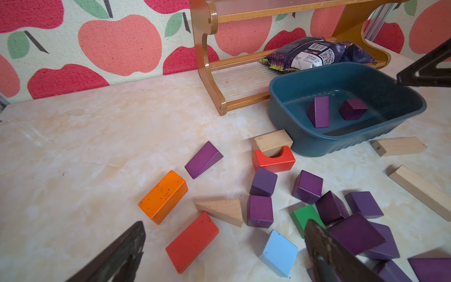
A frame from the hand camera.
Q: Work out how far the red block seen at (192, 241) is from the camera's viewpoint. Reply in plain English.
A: The red block seen at (192, 241) lies at roughly 19.0 cm from the camera.
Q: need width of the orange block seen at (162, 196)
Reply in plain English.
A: Side to side, the width of the orange block seen at (162, 196) is about 3.7 cm.
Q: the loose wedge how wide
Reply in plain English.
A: The real width of the loose wedge is roughly 3.2 cm.
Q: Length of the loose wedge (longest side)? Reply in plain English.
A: Tip to tip, the loose wedge measures about 5.9 cm.
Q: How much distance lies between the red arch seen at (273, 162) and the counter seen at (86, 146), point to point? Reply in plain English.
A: The estimated distance from the counter to the red arch is 34.1 cm.
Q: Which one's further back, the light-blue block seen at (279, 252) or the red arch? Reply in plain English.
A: Comparing the light-blue block seen at (279, 252) with the red arch, the object at greater depth is the red arch.
